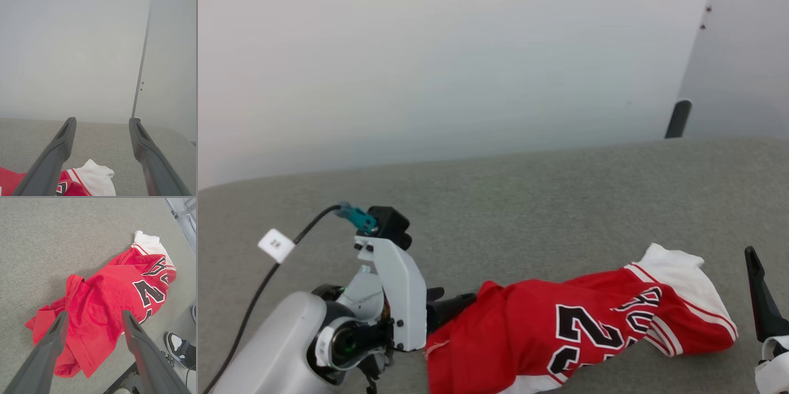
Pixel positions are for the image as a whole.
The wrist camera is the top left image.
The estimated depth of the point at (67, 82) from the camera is 67.0 cm.
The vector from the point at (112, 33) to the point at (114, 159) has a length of 49.9 cm.
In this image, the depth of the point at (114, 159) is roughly 36.2 cm.
